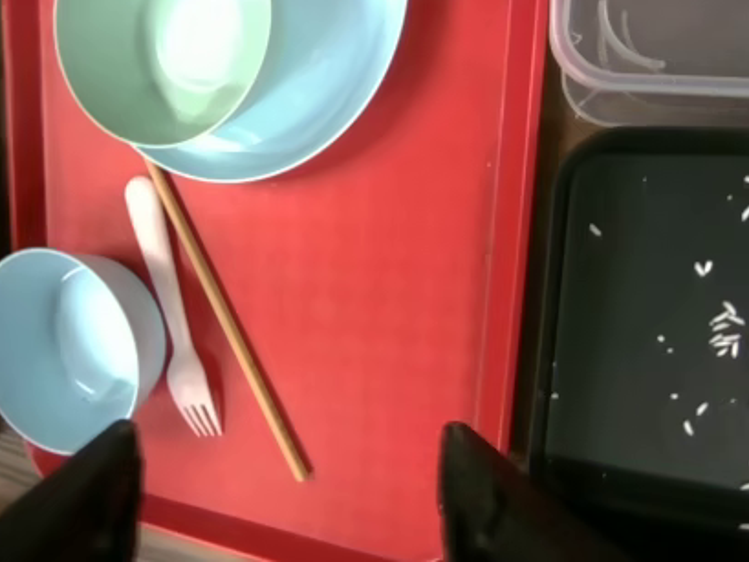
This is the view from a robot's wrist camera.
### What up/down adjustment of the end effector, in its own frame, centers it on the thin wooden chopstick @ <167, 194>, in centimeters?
down by 4.9

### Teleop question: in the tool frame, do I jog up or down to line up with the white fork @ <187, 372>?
down

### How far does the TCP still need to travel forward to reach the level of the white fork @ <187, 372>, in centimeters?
20.5

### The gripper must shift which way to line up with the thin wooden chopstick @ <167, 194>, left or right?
left

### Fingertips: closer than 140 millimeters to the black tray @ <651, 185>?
no

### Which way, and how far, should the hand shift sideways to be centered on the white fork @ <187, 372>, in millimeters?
left by 60

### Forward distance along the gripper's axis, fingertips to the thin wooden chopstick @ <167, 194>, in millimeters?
240

